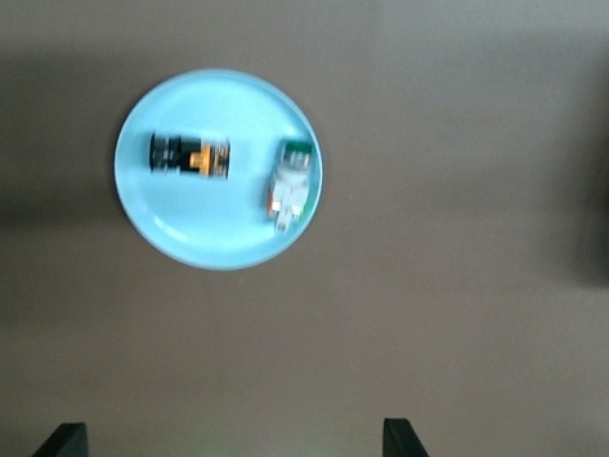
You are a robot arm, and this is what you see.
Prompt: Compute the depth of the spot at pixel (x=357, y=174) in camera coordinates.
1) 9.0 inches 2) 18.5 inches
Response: 2

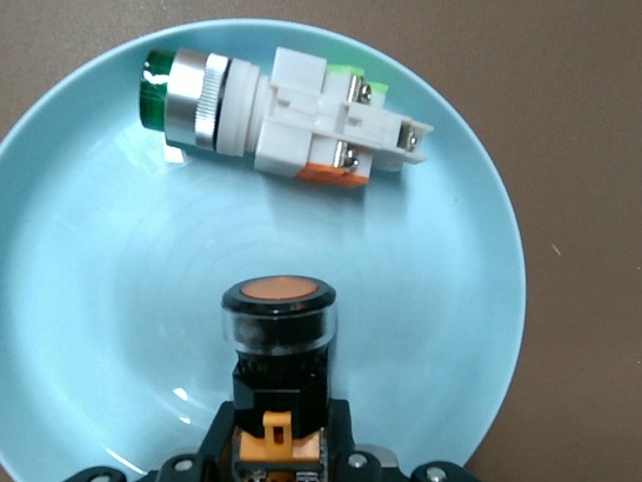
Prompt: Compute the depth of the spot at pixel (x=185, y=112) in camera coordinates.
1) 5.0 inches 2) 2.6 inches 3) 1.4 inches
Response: 1

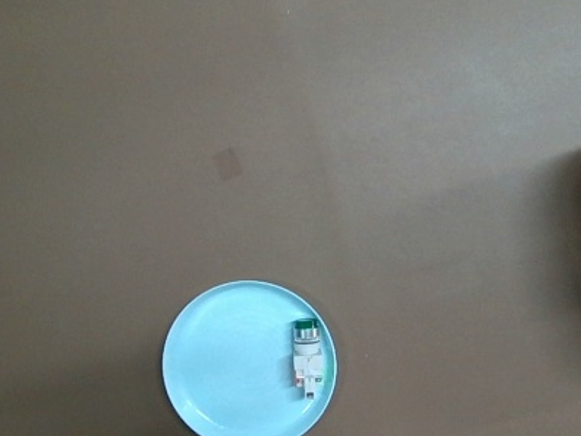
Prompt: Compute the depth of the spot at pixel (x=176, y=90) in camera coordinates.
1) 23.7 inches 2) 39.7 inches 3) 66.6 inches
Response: 1

